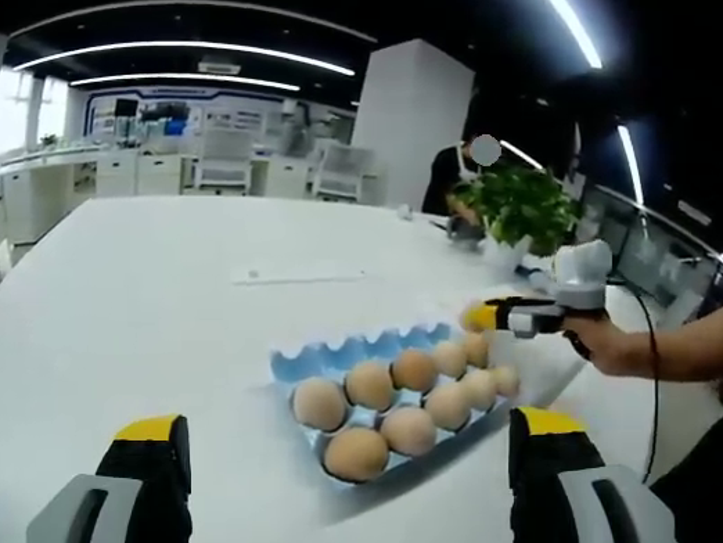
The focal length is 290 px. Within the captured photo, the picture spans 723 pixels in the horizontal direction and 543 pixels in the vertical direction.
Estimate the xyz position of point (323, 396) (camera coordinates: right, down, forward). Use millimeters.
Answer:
(-27, 93, 203)

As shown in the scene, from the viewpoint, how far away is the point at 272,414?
229 millimetres

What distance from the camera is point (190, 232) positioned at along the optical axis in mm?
549

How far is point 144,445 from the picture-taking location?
0.213 ft

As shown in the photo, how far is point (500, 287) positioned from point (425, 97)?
3.08 m

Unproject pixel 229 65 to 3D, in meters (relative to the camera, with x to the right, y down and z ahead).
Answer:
(-2.628, -4.267, 4.515)

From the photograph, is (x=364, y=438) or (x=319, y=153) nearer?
(x=364, y=438)

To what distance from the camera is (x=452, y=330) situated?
1.237ft

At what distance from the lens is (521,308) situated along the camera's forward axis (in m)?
0.32

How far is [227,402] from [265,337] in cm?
10.6

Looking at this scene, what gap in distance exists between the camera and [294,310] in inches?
15.36

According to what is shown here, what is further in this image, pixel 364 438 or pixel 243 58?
pixel 243 58

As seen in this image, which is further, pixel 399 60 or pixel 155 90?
pixel 155 90

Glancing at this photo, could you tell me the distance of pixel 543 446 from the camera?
0.232 feet

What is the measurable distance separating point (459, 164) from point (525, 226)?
0.97 meters

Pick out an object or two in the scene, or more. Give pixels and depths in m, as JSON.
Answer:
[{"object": "potted plant", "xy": [522, 205], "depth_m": 0.693}, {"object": "blue egg tray", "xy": [322, 358], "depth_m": 0.276}]

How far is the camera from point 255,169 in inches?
96.56

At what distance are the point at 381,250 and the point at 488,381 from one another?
1.586ft
